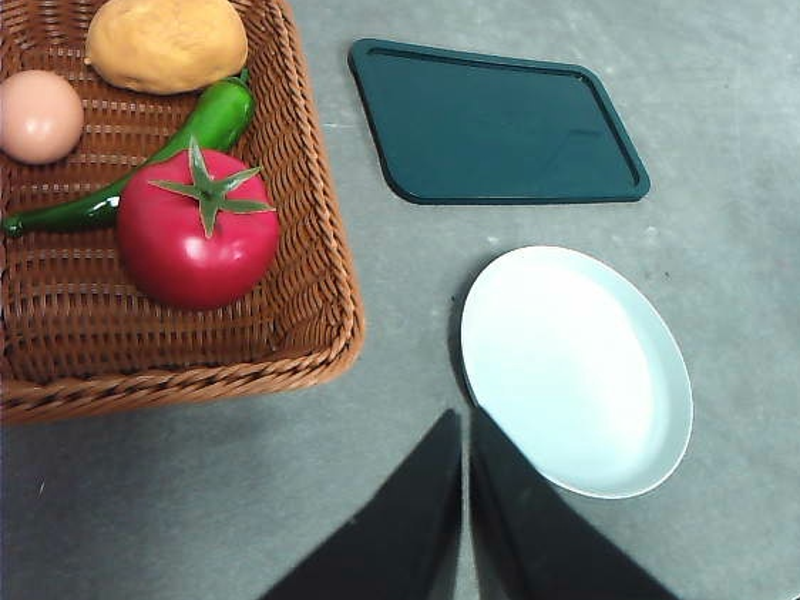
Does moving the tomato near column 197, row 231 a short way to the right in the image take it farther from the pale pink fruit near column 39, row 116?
yes
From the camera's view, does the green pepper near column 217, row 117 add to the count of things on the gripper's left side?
yes
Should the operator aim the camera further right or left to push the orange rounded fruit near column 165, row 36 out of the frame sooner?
right
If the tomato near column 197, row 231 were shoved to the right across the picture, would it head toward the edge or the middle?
the middle
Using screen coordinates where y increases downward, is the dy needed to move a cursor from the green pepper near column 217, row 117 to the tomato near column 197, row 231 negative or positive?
positive
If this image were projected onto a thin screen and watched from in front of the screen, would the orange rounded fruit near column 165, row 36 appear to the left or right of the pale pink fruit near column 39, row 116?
right
